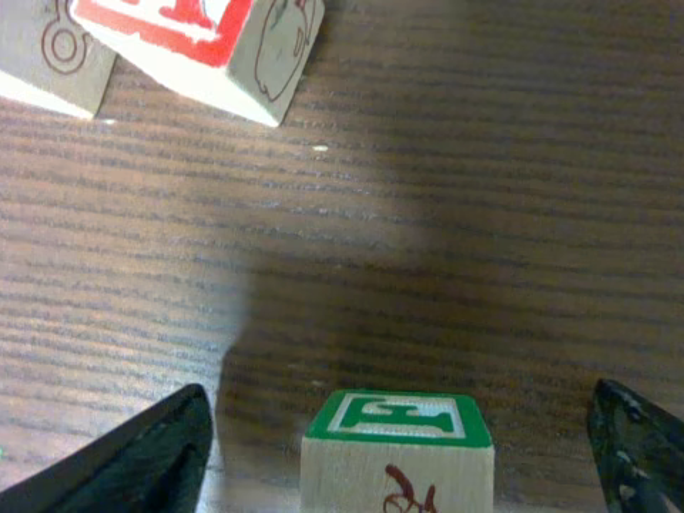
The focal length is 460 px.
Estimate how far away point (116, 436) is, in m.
0.07
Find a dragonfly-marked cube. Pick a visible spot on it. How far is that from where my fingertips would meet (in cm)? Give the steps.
Where the fingertips would meet: at (391, 424), depth ≈ 9.5 cm
Dragonfly-marked cube: at (398, 449), depth ≈ 7.0 cm
Forward = object depth − fingertip depth = 7.0 − 9.5 = -2.5 cm
Right of the fingertips ≈ 0.1 cm
Down from the fingertips ≈ -0.5 cm
Distance = √(forward² + right² + down²) = √((-2.5)² + 0.1² + (-0.5)²) = 2.6 cm
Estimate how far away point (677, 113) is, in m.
0.10
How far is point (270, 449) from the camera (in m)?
0.10
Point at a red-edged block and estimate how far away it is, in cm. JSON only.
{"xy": [17, 49], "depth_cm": 8.7}
